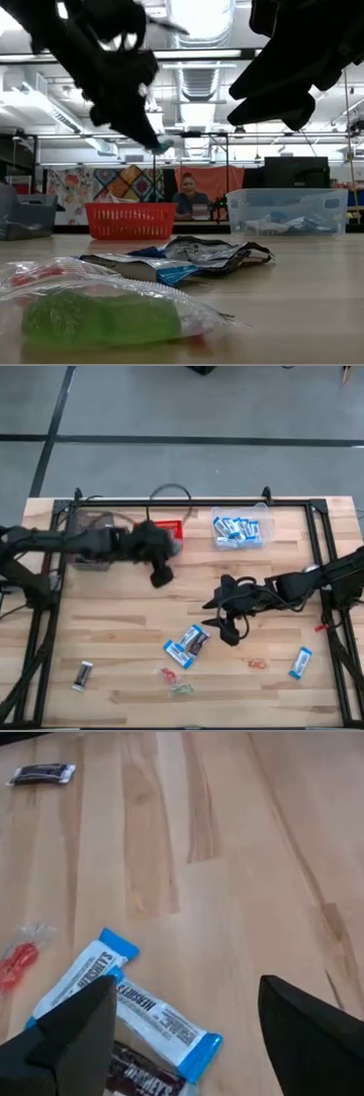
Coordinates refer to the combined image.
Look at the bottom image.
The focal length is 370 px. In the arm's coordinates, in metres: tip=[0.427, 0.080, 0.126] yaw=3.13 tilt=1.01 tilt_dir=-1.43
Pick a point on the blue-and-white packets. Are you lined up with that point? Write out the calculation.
Blue-and-white packets: pixel (129, 1014)
Spot straight below the gripper: (233, 1095)
Error right in the picture ≈ -0.058 m
Error up in the picture ≈ 0.044 m
Picture right, in the arm's axes = (cos(yaw), sin(yaw)) = (cos(3.13), sin(3.13)) = (-1.000, 0.012)
Picture up, in the arm's axes = (-sin(yaw), cos(yaw)) = (-0.012, -1.000)
Move = error right * picture right + error up * picture up = -0.058 * (-1.000, 0.012) + 0.044 * (-0.012, -1.000) = (0.057, -0.045) m
New position = tip + move = (0.427, 0.080) + (0.057, -0.045) = (0.484, 0.035) m
Distance to move = sqrt(0.057^2 + (-0.045)^2) = 0.073 m
Lined up (within 0.02 m)? 0.073 >= 0.02, so no
